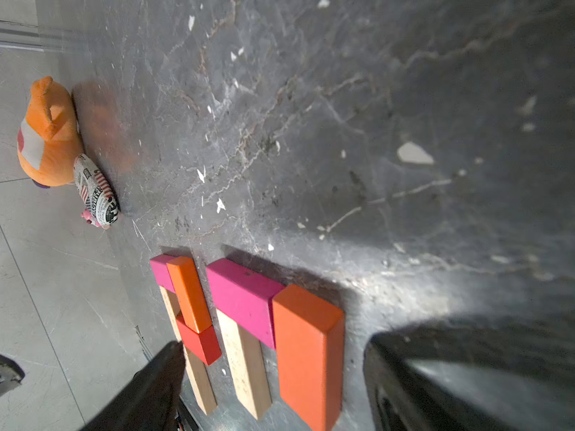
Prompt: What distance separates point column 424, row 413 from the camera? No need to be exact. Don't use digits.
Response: Six centimetres

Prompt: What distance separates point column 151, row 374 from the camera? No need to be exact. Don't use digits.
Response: Seven centimetres

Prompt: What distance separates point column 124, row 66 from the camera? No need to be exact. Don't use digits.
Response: Twenty centimetres

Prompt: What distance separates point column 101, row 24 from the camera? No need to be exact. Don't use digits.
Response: Twenty-one centimetres

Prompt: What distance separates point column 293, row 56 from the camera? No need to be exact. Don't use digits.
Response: Nine centimetres

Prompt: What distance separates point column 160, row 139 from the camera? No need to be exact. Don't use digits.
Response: Nineteen centimetres

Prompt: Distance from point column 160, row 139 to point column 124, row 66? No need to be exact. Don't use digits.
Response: Seven centimetres

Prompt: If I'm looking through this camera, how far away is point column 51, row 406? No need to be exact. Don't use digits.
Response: Fifty-nine centimetres

